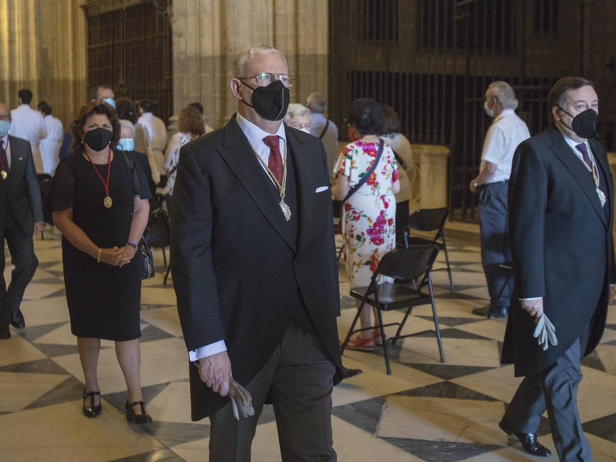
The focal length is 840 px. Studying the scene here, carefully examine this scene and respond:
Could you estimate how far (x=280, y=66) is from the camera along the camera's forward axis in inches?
105

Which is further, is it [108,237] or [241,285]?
[108,237]

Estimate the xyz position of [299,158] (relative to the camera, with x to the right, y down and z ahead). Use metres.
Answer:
(-0.03, -0.23, 2.70)

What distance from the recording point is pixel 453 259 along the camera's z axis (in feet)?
30.1

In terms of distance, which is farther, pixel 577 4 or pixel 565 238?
pixel 577 4

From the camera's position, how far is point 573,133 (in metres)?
3.50

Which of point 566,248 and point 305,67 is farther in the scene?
point 305,67

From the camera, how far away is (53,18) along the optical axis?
19778 mm

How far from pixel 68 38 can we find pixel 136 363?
16.6 metres

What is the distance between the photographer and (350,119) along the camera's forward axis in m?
5.45

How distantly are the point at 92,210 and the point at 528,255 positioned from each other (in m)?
2.23

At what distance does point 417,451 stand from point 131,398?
1513 millimetres

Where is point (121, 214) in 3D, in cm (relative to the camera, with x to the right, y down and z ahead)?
(-97, -9, 438)

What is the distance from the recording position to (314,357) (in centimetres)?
269

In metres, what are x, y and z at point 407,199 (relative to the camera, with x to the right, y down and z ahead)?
(0.88, -0.28, 7.31)

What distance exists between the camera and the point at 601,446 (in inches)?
153

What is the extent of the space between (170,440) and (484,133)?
463 inches

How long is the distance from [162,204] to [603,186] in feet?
21.1

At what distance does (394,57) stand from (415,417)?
11225mm

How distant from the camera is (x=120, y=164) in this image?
443 centimetres

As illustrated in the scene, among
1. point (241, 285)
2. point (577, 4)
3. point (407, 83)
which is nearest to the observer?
point (241, 285)

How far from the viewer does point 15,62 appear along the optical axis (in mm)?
20670

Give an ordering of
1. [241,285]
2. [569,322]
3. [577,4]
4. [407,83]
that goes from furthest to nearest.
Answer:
[577,4], [407,83], [569,322], [241,285]
